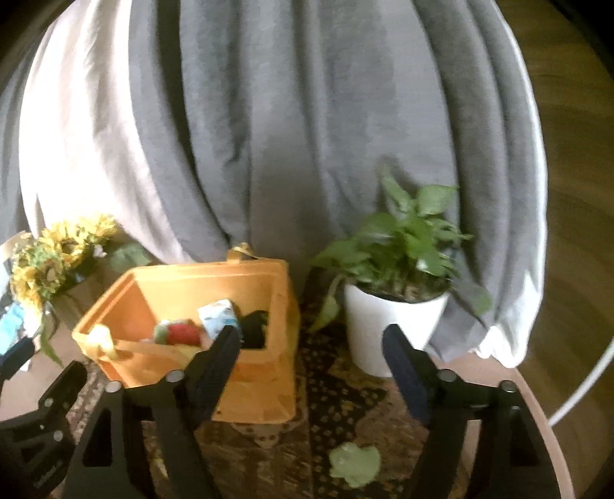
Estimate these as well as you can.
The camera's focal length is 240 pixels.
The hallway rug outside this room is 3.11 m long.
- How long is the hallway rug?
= 3.11 m
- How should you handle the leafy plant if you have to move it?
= Hold it by its pot and keep it upright so the leaves and soil aren't disturbed.
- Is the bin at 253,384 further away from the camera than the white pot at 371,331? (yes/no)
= No.
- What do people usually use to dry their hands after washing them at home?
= A towel
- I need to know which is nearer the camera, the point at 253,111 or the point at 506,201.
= point at 506,201
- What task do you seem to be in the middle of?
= Tidying items into a bin
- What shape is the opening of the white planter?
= Round
